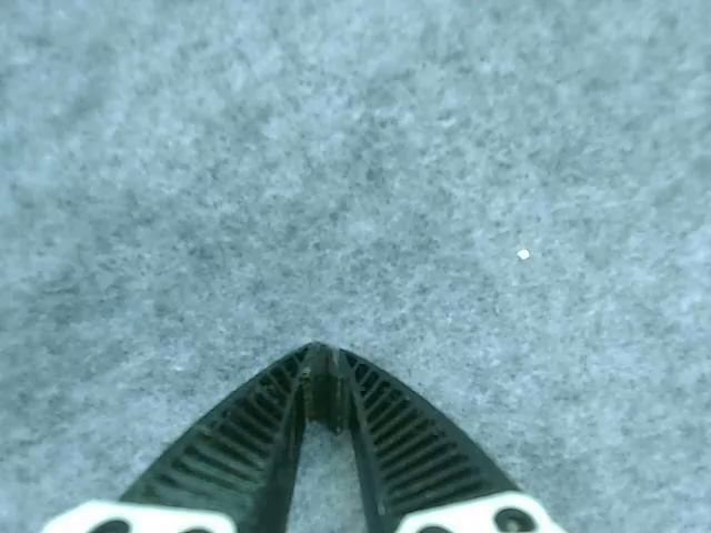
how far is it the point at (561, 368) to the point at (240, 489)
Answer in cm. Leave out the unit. 7.7
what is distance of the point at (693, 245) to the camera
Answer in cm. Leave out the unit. 11.7
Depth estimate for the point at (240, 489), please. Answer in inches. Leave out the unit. 3.2
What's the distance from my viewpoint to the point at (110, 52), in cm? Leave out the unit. 11.1
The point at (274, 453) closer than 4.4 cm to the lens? No.
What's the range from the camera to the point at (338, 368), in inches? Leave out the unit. 4.4
